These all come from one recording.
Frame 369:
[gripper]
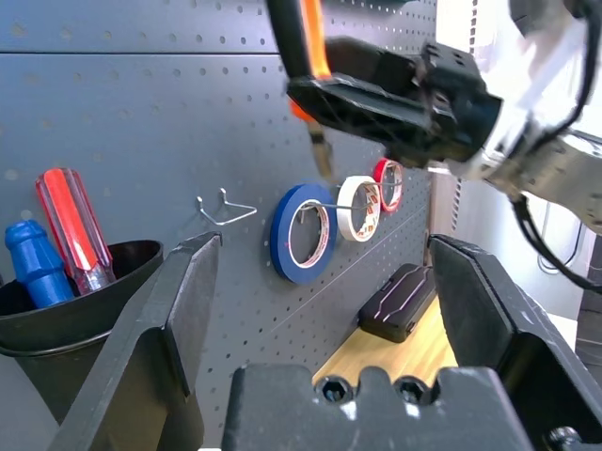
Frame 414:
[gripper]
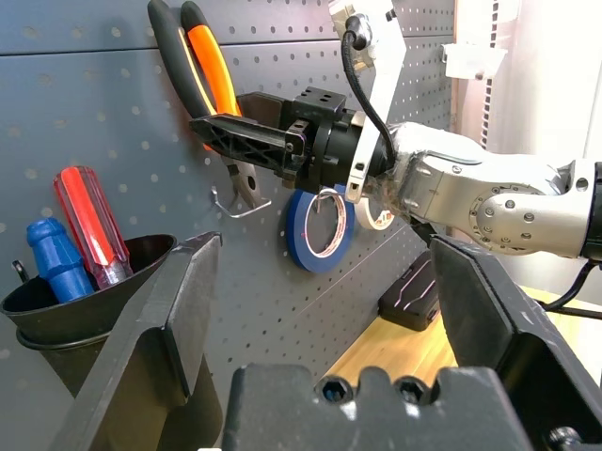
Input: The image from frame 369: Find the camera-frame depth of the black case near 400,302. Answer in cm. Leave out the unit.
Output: 61.4
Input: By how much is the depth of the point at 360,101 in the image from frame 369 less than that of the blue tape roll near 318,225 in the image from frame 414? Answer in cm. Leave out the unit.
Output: 23.6
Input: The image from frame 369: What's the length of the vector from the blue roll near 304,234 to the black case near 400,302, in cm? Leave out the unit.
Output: 26.7
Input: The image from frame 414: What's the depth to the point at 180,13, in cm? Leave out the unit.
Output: 25.6
